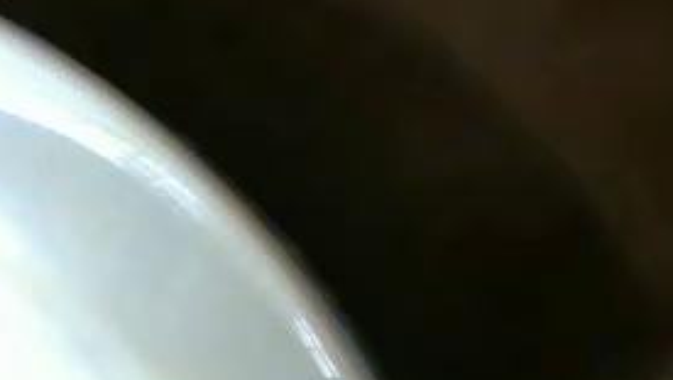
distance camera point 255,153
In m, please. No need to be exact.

0.11m.

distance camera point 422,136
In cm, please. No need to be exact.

10cm.

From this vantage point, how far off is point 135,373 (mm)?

111mm.

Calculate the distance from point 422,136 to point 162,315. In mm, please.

42mm.

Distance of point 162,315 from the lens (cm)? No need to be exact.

11cm.

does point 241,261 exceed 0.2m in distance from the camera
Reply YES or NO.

NO.

